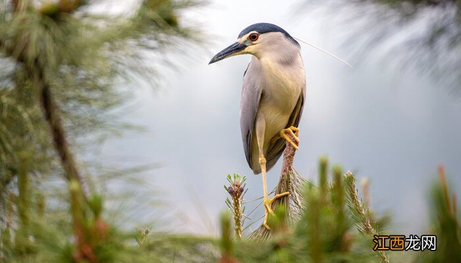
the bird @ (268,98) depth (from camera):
2.08 m
